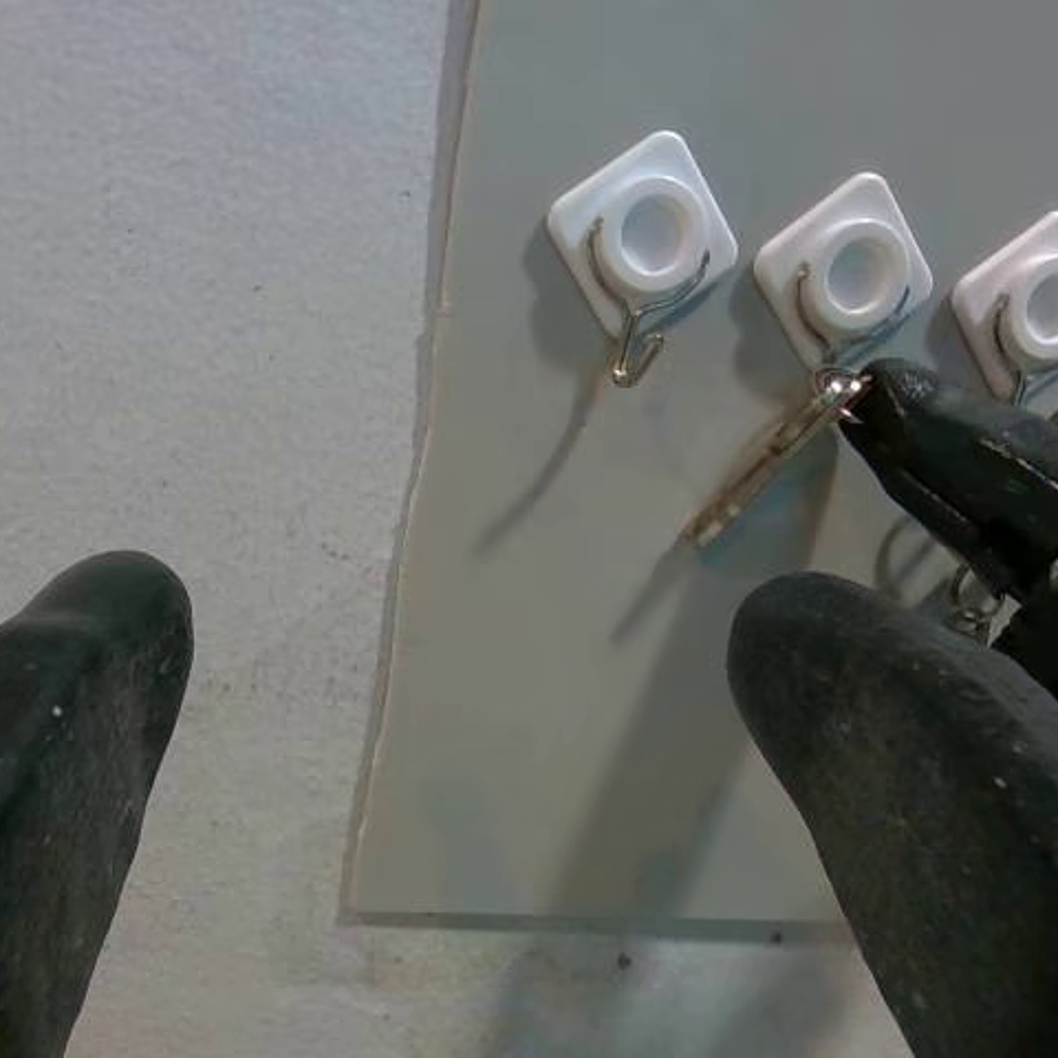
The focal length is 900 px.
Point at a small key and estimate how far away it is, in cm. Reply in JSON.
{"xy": [840, 386], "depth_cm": 25.2}
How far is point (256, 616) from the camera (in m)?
0.251
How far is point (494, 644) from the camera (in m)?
0.262
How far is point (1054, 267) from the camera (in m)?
0.258
